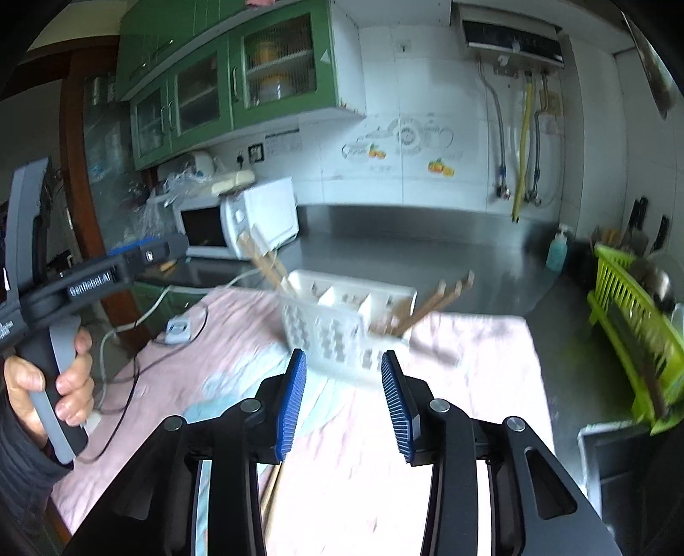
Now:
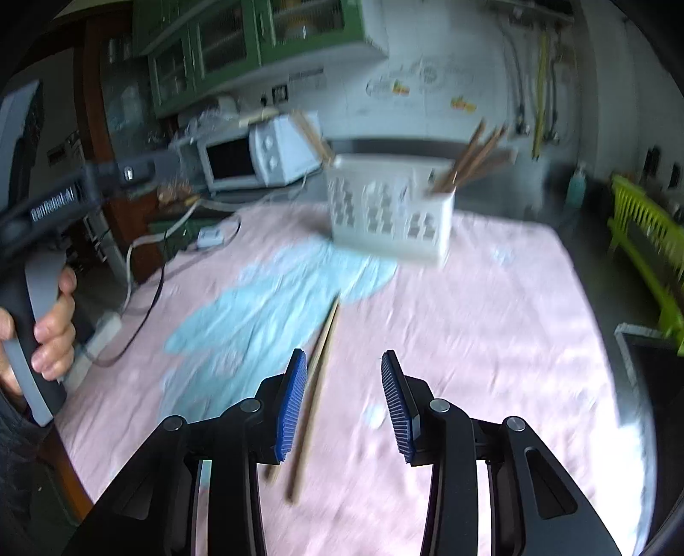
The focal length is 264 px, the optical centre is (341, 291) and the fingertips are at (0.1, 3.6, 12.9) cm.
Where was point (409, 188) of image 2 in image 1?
[361, 328]
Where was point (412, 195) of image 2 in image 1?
[364, 334]
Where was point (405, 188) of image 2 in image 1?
[356, 328]
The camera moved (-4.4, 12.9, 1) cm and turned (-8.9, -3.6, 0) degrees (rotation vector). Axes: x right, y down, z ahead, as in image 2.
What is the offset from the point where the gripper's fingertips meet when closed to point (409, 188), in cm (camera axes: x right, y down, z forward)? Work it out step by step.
In image 1: (361, 328)
Lens distortion: too large to triangulate
Estimated depth ~ 31.7 cm
Right of the camera ~ 8.9 cm
Down from the camera ~ -13.3 cm
Offset = (right, down, depth) - fingertips = (8.9, -13.3, 31.7) - (0.1, 3.6, 12.9) = (8.8, -16.9, 18.8) cm
Is that point where the fingertips would close? no
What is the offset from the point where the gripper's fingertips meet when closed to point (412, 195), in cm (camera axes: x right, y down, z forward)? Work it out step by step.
In image 1: (364, 334)
Lens distortion: too large to triangulate
Estimated depth ~ 32.1 cm
Right of the camera ~ 9.3 cm
Down from the camera ~ -12.5 cm
Offset = (right, down, depth) - fingertips = (9.3, -12.5, 32.1) - (0.1, 3.6, 12.9) = (9.2, -16.1, 19.2) cm
Is that point where the fingertips would close? no
